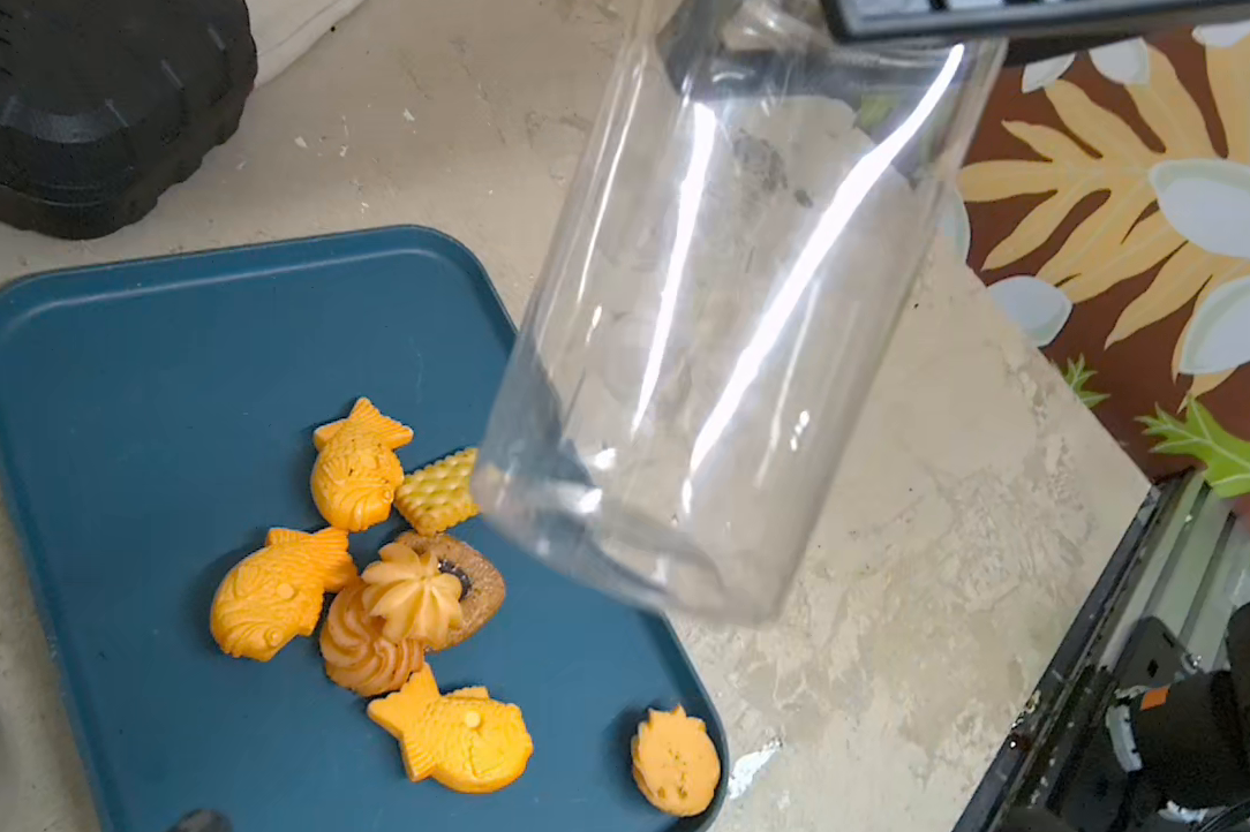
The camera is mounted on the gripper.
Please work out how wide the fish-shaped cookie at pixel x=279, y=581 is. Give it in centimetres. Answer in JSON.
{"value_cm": 3.5}
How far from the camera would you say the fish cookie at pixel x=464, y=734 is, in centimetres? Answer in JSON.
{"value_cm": 29.3}
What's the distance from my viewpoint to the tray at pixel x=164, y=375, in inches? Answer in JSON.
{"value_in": 12.8}
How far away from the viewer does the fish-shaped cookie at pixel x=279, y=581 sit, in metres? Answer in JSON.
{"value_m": 0.291}
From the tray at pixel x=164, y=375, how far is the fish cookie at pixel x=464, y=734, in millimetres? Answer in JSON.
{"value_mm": 188}
